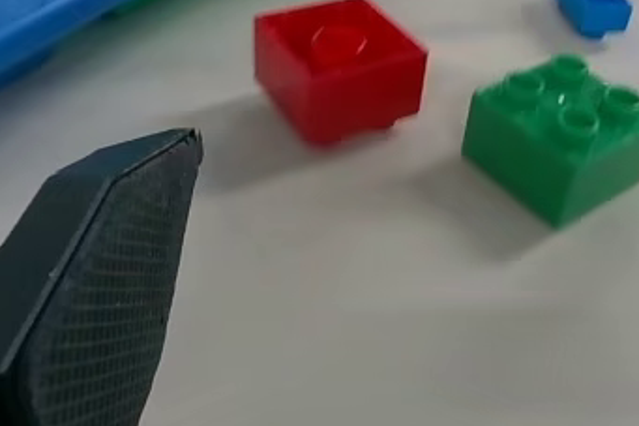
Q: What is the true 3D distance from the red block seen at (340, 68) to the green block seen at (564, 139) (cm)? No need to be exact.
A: Close to 6 cm.
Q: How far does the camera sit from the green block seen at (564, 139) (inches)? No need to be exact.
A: Approximately 6 in.
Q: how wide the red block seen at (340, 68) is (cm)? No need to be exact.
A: Just about 4 cm.
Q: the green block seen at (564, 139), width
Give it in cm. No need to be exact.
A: Somewhere near 4 cm.
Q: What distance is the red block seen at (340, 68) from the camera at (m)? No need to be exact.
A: It's roughly 0.18 m from the lens.
